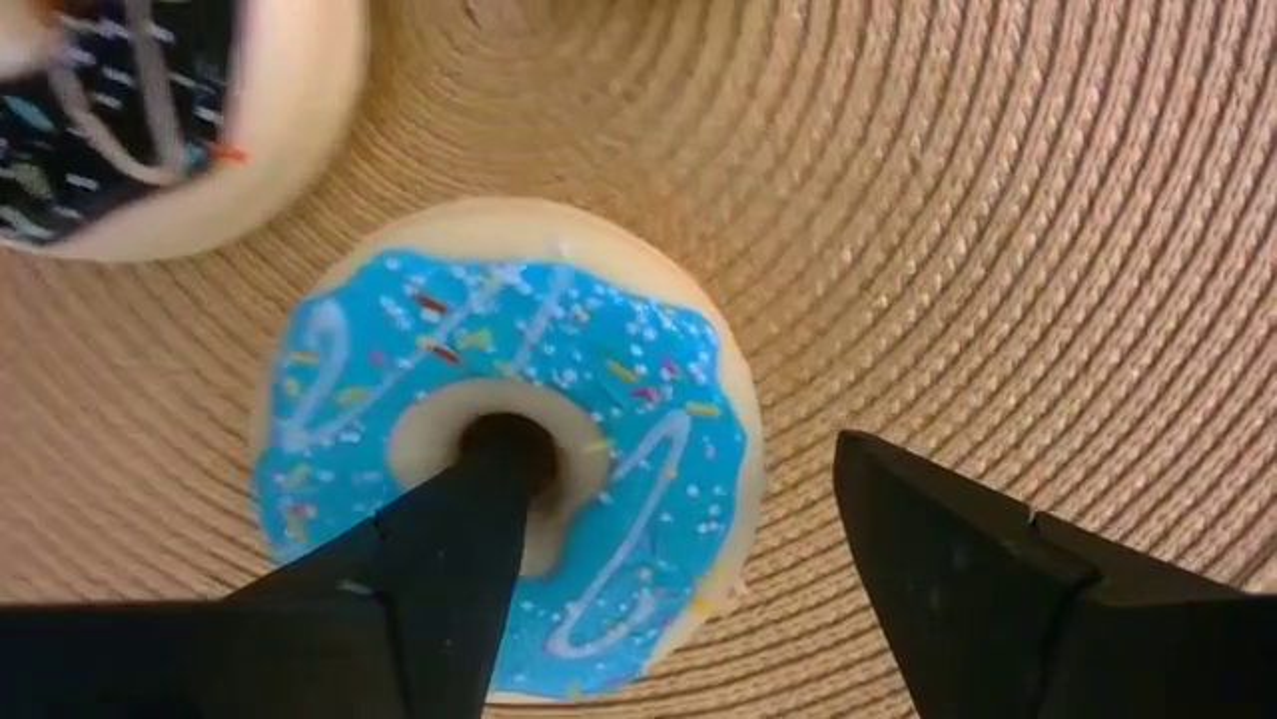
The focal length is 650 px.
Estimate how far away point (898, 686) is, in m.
0.128
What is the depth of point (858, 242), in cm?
11.4
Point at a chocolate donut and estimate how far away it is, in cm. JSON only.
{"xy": [120, 120], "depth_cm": 8.4}
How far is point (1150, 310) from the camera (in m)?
0.114
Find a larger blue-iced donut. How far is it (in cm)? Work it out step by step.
Location: (597, 360)
Opposite edges: (303, 300), (737, 581)
Size in the image = √((737 − 303)² + (581 − 300)²) = 517 px
Actual size ≈ 7.4 cm
Depth = focal length × actual size ÷ size in the image = 650 × 7.4 ÷ 517 = 9.3 cm
